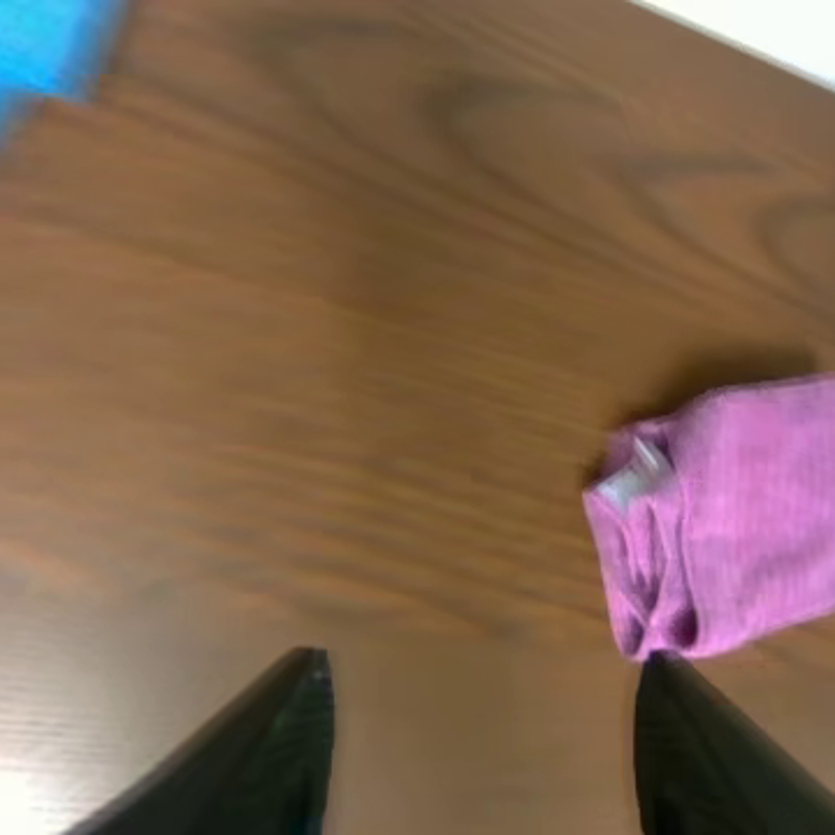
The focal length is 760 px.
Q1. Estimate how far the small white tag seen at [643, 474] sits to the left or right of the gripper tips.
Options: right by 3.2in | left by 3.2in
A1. right by 3.2in

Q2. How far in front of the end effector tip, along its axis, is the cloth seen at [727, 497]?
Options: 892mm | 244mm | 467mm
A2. 244mm

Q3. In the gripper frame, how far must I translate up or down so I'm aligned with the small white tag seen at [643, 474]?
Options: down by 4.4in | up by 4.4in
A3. down by 4.4in

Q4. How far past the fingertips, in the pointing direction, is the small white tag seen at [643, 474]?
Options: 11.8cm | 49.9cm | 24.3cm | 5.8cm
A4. 24.3cm

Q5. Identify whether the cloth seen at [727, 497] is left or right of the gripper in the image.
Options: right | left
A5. right

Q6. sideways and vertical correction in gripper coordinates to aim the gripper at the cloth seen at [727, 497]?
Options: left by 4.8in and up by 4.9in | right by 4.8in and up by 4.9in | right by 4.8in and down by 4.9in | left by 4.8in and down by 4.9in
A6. right by 4.8in and down by 4.9in

